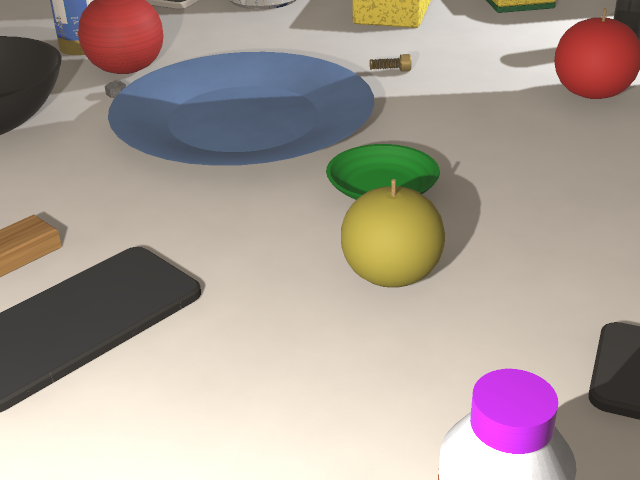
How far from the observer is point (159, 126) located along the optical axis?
0.724 meters

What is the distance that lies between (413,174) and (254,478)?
0.296 metres

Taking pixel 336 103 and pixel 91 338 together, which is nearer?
pixel 91 338

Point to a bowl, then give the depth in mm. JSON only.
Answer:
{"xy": [381, 168], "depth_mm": 662}

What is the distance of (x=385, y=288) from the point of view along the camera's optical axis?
54.6cm

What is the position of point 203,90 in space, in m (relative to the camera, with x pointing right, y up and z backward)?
(-0.102, 0.131, -0.785)

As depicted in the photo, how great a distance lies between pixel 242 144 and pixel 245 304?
20.0 centimetres

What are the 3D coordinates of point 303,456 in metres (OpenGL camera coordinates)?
(-0.008, -0.105, -0.434)

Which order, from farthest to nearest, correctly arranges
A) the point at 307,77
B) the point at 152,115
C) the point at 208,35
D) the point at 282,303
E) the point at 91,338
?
the point at 208,35 → the point at 307,77 → the point at 152,115 → the point at 282,303 → the point at 91,338

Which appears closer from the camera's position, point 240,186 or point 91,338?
point 91,338

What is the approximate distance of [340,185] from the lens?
634mm

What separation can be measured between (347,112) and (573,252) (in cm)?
23.3

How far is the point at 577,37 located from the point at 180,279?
0.395 meters

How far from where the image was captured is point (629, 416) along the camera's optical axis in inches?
17.64

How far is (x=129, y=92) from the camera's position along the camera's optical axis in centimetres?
75.8

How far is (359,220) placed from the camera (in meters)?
0.520

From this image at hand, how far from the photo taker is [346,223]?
1.738 ft

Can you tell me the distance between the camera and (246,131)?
2.358 ft
